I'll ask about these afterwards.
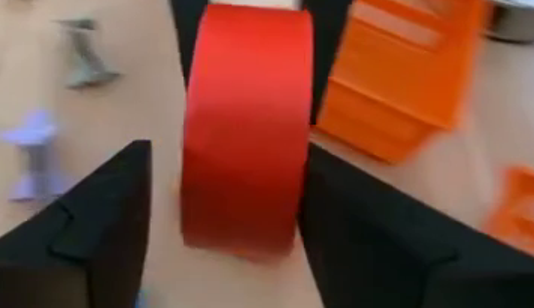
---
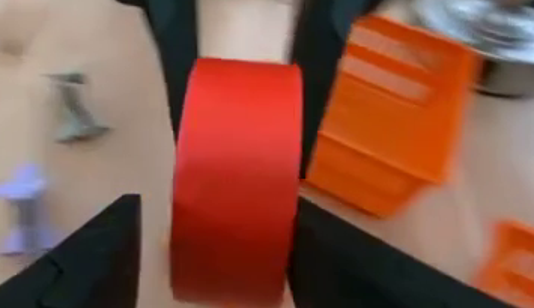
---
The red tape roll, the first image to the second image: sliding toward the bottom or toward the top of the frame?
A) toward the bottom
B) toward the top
A)
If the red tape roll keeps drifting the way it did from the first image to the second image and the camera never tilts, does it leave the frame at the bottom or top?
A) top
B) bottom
B)
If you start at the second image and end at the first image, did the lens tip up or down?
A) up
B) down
B)
